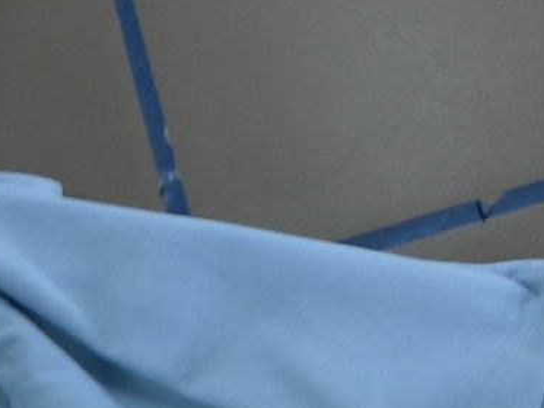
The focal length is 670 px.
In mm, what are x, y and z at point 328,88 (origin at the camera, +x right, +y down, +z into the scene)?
(27, -55, 325)

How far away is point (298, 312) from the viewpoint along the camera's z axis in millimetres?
258

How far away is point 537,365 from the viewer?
22.9cm

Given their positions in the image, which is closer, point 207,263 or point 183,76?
point 207,263

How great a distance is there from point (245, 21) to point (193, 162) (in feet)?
0.280

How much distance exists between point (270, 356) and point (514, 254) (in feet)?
0.353

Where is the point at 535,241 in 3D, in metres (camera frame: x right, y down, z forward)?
(0.108, 0.015, 0.274)

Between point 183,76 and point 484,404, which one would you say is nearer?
point 484,404

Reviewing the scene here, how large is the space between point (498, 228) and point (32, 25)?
26.0 cm

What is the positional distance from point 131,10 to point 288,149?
123mm

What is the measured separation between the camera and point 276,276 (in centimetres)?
26.3

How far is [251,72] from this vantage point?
336mm

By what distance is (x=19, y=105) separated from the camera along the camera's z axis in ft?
1.131

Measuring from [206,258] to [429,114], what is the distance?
0.123 m

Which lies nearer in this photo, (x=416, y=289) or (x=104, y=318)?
(x=416, y=289)

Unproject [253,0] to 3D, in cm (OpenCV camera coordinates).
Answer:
(-1.0, -10.5, 35.7)

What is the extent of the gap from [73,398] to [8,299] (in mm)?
54

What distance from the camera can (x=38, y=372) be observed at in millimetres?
251

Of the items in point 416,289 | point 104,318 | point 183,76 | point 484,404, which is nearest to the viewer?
point 484,404

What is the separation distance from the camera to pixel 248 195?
0.304 metres

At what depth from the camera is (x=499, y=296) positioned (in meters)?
0.245

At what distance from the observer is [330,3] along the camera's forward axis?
0.350 metres

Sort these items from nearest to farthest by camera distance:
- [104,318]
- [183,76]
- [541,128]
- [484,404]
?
[484,404], [104,318], [541,128], [183,76]
